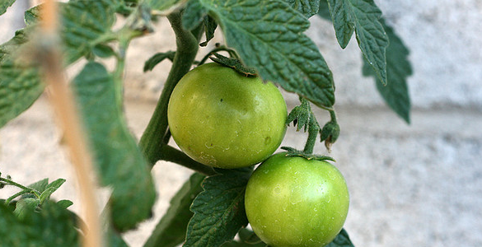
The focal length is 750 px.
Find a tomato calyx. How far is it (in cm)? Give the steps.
Location: (306, 155)
Edges: (281, 148), (335, 160)
Size in the image = √((335 - 281)² + (160 - 148)²) = 55 px
Actual size ≈ 3.1 cm
Depth = focal length · actual size / size in the image = 750 · 3.1 / 55 = 42.3 cm
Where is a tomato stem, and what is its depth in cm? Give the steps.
Location: (174, 76)
Edges: (149, 163), (179, 11)
Size in the image = √((179 - 149)² + (163 - 11)²) = 155 px
Actual size ≈ 8.6 cm
Depth = focal length · actual size / size in the image = 750 · 8.6 / 155 = 41.6 cm
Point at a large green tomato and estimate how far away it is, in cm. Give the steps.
Location: (226, 117)
Edges: (169, 102), (285, 132)
Size in the image = √((285 - 169)² + (132 - 102)²) = 120 px
Actual size ≈ 6.1 cm
Depth = focal length · actual size / size in the image = 750 · 6.1 / 120 = 38.1 cm
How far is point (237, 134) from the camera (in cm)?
37.8
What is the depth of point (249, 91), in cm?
38.2
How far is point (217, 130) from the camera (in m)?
0.376
